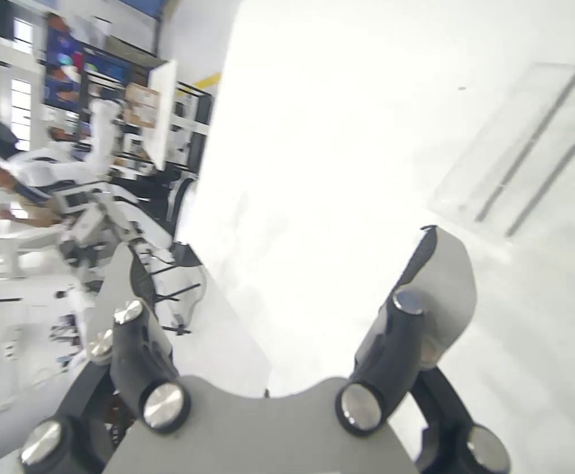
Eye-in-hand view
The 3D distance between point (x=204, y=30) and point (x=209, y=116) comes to 40.4 in.
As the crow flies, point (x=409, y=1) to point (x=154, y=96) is 67.9 in.
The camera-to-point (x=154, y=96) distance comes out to 59.8 in.
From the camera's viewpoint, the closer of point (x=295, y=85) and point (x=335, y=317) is point (x=335, y=317).
